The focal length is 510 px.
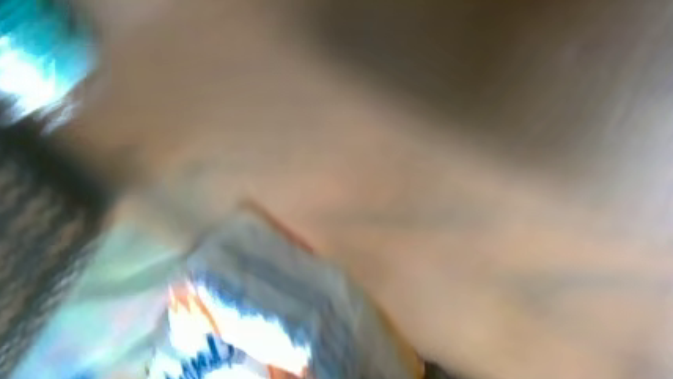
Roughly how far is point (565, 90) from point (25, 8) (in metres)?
0.173

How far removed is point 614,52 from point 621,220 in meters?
0.047

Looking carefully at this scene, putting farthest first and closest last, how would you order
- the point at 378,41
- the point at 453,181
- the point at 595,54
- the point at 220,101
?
the point at 220,101, the point at 453,181, the point at 378,41, the point at 595,54

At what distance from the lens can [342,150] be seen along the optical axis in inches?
6.68

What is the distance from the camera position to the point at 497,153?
11.9cm

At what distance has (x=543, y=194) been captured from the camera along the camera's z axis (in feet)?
0.395

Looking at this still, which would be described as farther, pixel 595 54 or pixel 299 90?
pixel 299 90

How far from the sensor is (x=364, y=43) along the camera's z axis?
11.7 cm

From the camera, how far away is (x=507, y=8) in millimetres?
86

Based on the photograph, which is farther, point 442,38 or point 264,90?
point 264,90

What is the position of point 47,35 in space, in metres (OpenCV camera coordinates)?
(-0.101, -0.054, 0.186)

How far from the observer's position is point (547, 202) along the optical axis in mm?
122

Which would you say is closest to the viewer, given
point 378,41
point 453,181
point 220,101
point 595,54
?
point 595,54

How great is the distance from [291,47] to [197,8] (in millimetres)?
35

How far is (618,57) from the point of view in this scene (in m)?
0.079

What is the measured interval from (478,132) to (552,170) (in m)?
0.018

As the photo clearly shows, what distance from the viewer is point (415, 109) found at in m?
0.125

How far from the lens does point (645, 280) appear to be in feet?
0.401

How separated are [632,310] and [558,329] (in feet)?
0.140

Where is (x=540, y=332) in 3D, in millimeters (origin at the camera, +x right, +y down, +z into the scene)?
(78, 55, 188)

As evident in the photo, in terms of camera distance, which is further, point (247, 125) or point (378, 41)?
point (247, 125)

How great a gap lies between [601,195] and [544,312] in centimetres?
7.8

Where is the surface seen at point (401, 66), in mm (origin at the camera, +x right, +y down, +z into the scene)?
(15, -27, 116)
